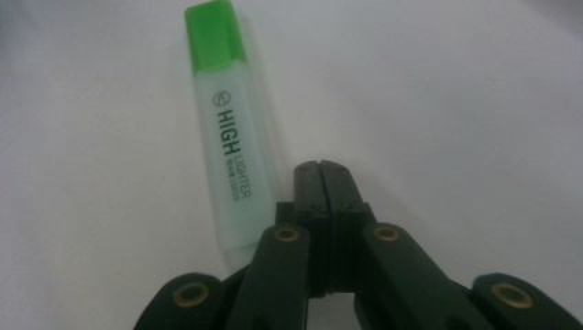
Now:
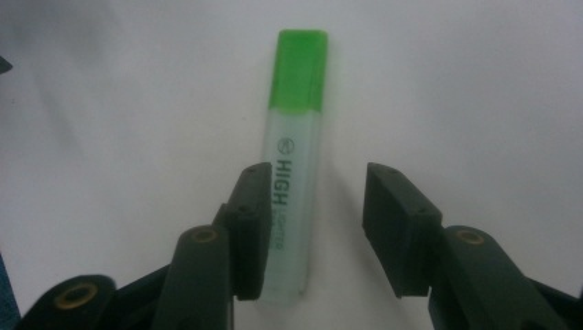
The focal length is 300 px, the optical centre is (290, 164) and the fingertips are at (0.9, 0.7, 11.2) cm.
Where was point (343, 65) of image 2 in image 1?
[256, 38]
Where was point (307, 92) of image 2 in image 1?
[227, 49]
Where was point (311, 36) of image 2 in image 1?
[216, 3]
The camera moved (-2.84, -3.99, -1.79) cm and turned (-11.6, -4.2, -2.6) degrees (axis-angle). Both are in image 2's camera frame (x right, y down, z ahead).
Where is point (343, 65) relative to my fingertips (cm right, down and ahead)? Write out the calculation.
Match in image 1: (256, 38)
Lens distortion: small
Corrected for the turn = (256, 38) rotated by (11.6, 4.2, 2.6) degrees = (283, -41)
Disparity in y = -41 - 65 = -106 px
Pixels from centre = -41 - 164 = -205 px
Depth = (focal length · move down - pixels from centre · move ahead) / disparity = (300 · (-3.99) - (-205) · (-1.79)) / (-106) = (-1197 - 366.95) / (-106) = -1563.95 / (-106) = 14.8 cm
Right of the camera = (x - centre x) · depth / focal length = (343 - 290) · 14.8 / 300 = 2.6 cm
Down from the camera = (y - centre y) · depth / focal length = (65 - 164) · 14.8 / 300 = -4.9 cm
From the fingertips = (right, down, depth) - fingertips = (2.6, -4.9, 14.8) - (0.9, 0.7, 11.2) = (1.7, -5.6, 3.6) cm
Would closing now pinch that exact spot? no
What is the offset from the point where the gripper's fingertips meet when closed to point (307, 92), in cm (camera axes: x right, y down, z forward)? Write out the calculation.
Match in image 1: (227, 49)
Lens distortion: small
Corrected for the turn = (227, 49) rotated by (11.6, 4.2, 2.6) degrees = (251, -28)
Disparity in y = -28 - 92 = -120 px
Pixels from centre = -28 - 164 = -192 px
Depth = (focal length · move down - pixels from centre · move ahead) / disparity = (300 · (-3.99) - (-192) · (-1.79)) / (-120) = (-1197 - 343.68) / (-120) = -1540.68 / (-120) = 12.8 cm
Right of the camera = (x - centre x) · depth / focal length = (307 - 290) · 12.8 / 300 = 0.7 cm
Down from the camera = (y - centre y) · depth / focal length = (92 - 164) · 12.8 / 300 = -3.1 cm
From the fingertips = (right, down, depth) - fingertips = (0.7, -3.1, 12.8) - (0.9, 0.7, 11.2) = (-0.2, -3.8, 1.6) cm
Would closing now pinch that exact spot? no
